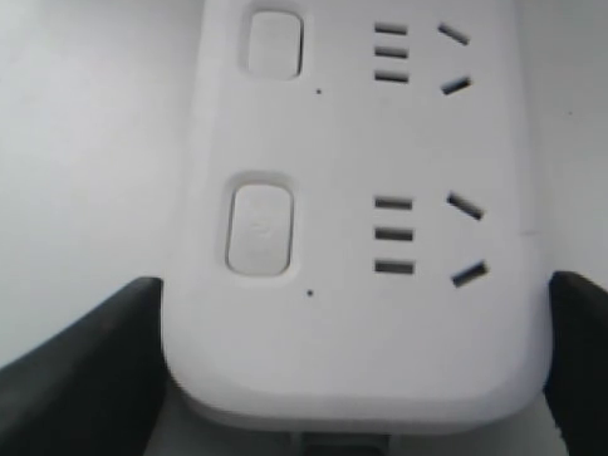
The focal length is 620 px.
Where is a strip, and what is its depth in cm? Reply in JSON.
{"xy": [352, 336], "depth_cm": 9.9}
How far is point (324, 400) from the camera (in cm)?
9.5
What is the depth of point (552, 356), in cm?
11.3
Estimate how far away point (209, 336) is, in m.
0.097
